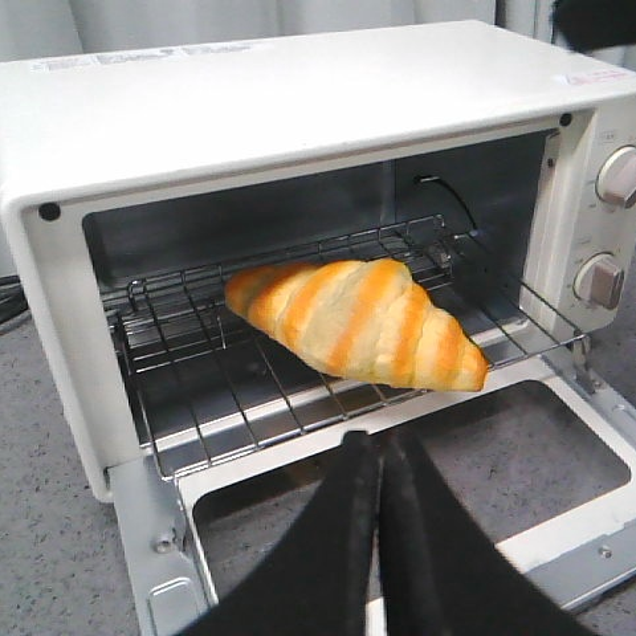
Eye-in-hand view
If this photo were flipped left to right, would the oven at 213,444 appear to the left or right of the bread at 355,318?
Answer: right
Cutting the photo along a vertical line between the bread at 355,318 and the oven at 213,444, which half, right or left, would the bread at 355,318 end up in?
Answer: right
